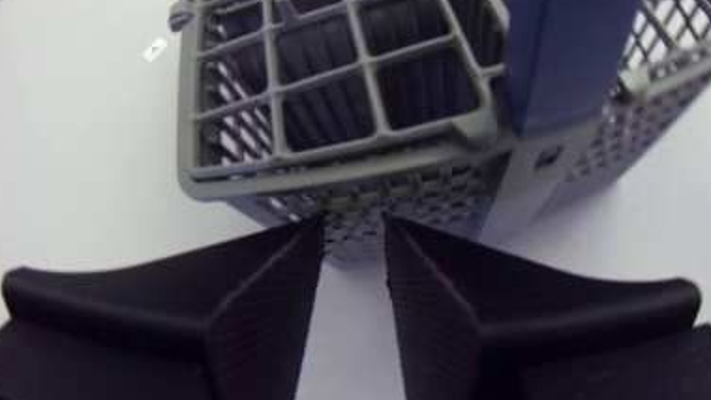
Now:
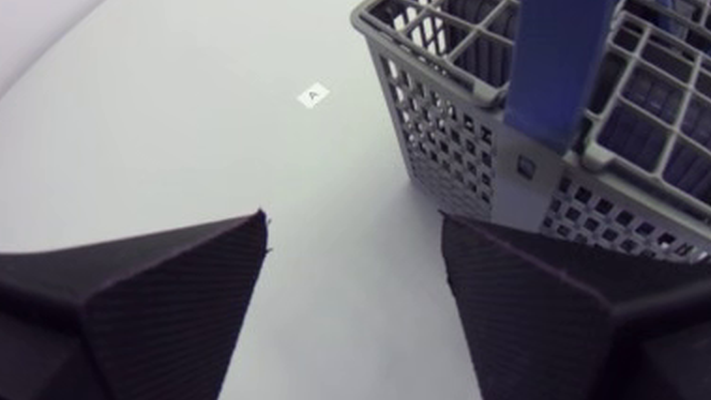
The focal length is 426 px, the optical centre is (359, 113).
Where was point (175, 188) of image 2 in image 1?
[48, 153]
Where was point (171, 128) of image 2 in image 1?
[47, 100]
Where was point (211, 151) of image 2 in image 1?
[74, 115]
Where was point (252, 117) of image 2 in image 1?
[106, 78]
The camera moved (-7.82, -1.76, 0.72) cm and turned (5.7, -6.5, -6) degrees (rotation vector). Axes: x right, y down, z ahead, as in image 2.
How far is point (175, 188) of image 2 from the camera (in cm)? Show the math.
Same point in image 1: (48, 153)
Lens distortion: too large to triangulate
Estimated depth: about 26.5 cm
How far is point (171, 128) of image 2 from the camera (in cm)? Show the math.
Same point in image 1: (47, 100)
Lens distortion: too large to triangulate
Estimated depth: about 29.9 cm
